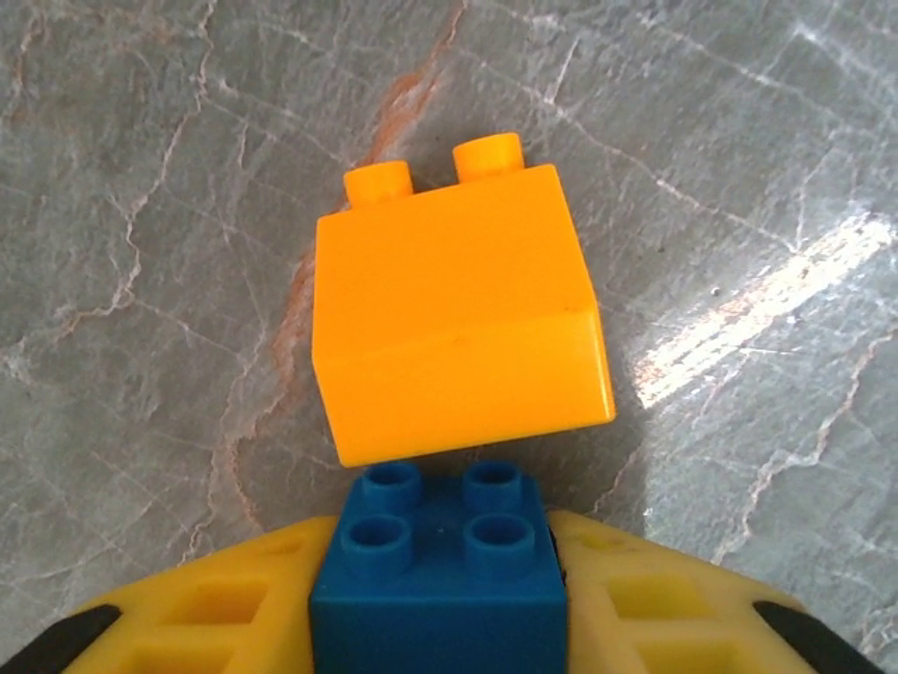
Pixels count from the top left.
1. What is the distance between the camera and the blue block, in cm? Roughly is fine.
7 centimeters
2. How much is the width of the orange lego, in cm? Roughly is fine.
3 centimeters
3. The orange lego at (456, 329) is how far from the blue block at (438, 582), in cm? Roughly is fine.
3 centimeters
